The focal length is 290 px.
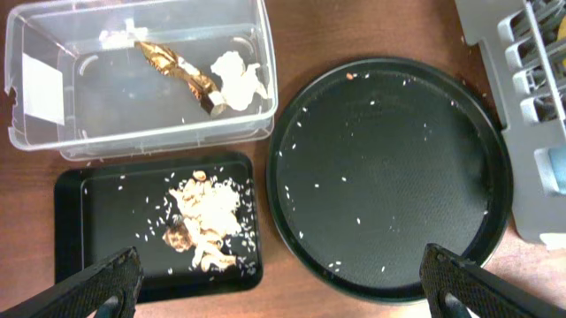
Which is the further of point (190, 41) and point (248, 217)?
point (190, 41)

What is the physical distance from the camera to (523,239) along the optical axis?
430mm

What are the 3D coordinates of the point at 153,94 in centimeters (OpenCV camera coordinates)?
(-20.2, -10.2, 44.4)

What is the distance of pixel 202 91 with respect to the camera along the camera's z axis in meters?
0.424

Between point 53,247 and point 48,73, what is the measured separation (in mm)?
247

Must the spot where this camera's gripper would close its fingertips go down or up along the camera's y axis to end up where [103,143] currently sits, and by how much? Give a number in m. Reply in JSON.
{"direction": "up", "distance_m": 0.054}

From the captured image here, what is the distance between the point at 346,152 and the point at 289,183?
9.9 cm

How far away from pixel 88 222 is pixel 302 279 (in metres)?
0.322

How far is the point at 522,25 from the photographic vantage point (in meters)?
0.390

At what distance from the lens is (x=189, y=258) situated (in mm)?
412

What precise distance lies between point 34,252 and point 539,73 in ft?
2.443

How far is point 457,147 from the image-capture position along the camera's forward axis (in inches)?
17.60

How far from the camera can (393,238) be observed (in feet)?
1.391

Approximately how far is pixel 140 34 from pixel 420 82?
1.466 feet

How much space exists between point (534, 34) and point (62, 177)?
25.89 inches

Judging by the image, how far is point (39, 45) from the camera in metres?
0.391

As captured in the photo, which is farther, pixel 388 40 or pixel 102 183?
pixel 388 40

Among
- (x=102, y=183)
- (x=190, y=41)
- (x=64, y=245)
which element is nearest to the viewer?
(x=64, y=245)

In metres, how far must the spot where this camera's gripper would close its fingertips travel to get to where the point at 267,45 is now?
0.314

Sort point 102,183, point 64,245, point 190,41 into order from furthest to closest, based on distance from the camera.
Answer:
point 190,41
point 102,183
point 64,245

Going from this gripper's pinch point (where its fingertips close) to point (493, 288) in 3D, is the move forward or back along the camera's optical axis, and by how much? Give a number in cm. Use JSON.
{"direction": "back", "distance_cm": 3.0}

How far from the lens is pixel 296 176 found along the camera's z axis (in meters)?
0.433

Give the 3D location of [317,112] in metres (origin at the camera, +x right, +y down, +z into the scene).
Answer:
(0.054, -0.074, 0.448)

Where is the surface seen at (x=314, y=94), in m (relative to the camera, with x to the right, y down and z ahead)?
(0.048, -0.101, 0.449)

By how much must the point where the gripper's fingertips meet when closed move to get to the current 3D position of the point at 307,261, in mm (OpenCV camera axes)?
(35, 111, 310)

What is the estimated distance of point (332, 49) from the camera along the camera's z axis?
18.51 inches
